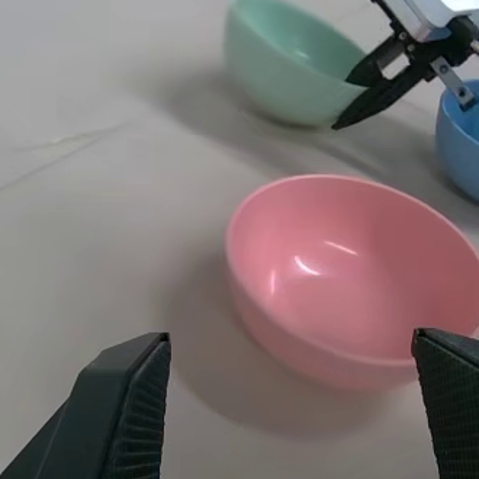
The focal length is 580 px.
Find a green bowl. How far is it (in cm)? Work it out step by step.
Pixel: (288, 58)
Endpoints: (225, 30), (353, 99)
Span in pixels = √((353 − 225)² + (99 − 30)²) = 145 px
Real span ≈ 10.5 cm
Distance = focal length × real span ÷ span in pixels = 580 × 10.5 ÷ 145 = 42.0 cm
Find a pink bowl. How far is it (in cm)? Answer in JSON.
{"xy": [343, 264], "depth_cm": 34.0}
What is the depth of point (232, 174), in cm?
39.5
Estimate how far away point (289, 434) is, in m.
0.262
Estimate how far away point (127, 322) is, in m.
0.293
